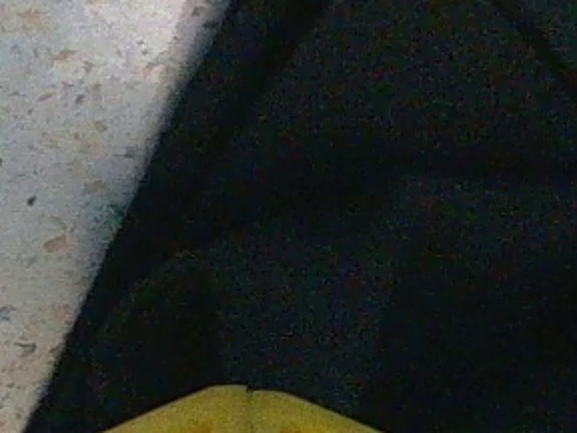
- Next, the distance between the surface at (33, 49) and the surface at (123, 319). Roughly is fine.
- I get 4 cm.
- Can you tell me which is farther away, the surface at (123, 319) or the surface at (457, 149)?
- Looks like the surface at (457, 149).
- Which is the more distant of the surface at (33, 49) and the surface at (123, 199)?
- Probably the surface at (123, 199).
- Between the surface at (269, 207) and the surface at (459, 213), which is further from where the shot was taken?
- I think the surface at (459, 213).
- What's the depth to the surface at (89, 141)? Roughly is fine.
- 11 cm.
